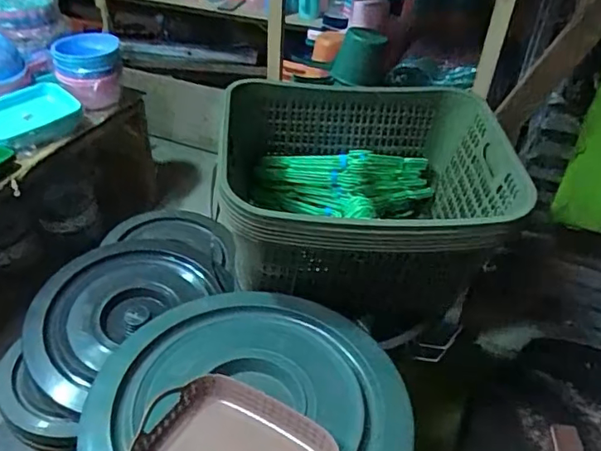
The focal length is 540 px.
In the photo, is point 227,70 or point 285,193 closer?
point 285,193

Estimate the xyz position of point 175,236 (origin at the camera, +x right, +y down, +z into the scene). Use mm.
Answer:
(-328, 29, 1393)

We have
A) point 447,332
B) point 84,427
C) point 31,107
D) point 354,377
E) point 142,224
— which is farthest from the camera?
point 31,107

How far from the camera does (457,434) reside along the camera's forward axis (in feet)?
4.989

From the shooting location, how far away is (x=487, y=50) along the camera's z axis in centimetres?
145.7

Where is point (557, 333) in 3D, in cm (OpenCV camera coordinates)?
(77.5, 32.7, 165.9)

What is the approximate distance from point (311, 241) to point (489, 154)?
0.449 meters

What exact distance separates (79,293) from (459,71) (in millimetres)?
1074

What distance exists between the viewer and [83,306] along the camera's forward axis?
117.6 centimetres

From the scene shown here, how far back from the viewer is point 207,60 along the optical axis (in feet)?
7.825

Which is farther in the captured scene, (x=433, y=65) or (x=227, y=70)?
(x=227, y=70)

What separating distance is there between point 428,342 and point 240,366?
0.456 m

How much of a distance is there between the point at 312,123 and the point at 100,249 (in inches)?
23.33

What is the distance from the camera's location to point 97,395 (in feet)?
3.401

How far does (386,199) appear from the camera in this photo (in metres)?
1.238

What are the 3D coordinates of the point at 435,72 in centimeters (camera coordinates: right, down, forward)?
(35.4, -40.2, 143.8)

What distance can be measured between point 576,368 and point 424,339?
2.542ft

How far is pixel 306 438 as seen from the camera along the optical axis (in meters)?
0.746

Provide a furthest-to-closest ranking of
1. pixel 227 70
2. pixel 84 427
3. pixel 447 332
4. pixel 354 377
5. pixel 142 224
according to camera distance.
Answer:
pixel 227 70 > pixel 142 224 > pixel 447 332 > pixel 84 427 > pixel 354 377

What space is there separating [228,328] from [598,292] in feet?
3.827

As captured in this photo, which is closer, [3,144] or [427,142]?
[427,142]

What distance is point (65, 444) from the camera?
100.0cm

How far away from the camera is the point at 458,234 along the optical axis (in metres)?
0.898
